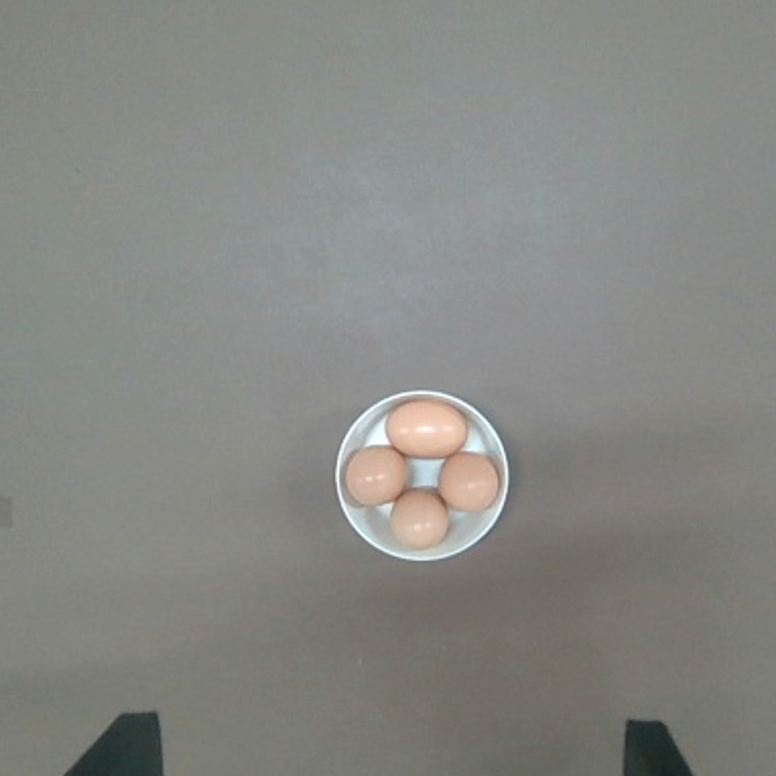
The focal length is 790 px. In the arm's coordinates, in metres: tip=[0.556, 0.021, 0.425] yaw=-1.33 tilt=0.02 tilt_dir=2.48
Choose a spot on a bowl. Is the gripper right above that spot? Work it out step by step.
Bowl: pixel (423, 476)
Going straight down, the gripper lands at: (439, 460)
Error right in the picture ≈ -0.012 m
Error up in the picture ≈ -0.011 m
Picture right, in the arm's axes = (cos(yaw), sin(yaw)) = (cos(-1.33), sin(-1.33)) = (0.238, -0.971)
Picture up, in the arm's axes = (-sin(yaw), cos(yaw)) = (0.971, 0.238)
Move = error right × picture right + error up × picture up = -0.012 × (0.238, -0.971) + (-0.011) × (0.971, 0.238) = (-0.014, 0.009) m
New position = tip + move = (0.556, 0.021) + (-0.014, 0.009) = (0.542, 0.030) m
Distance to move = √((-0.014)² + 0.009²) = 0.017 m
Lined up (within 0.02 m)? 0.017 < 0.02, so yes
